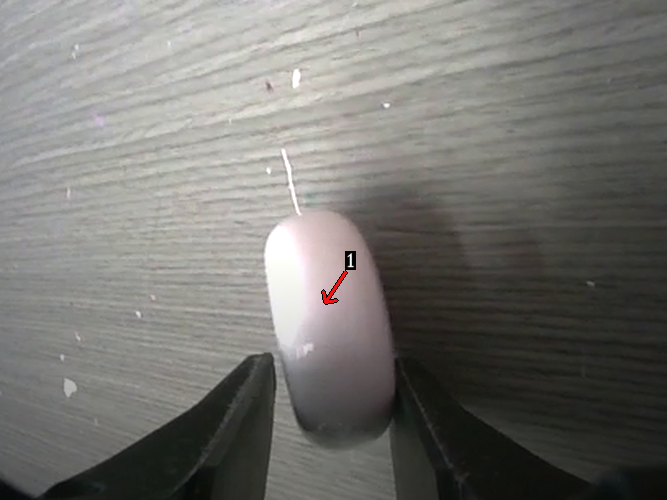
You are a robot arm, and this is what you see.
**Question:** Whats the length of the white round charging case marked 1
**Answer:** Around 45 mm

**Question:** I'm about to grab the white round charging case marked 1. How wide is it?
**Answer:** Around 21 mm

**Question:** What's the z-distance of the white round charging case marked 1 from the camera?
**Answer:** Around 115 mm

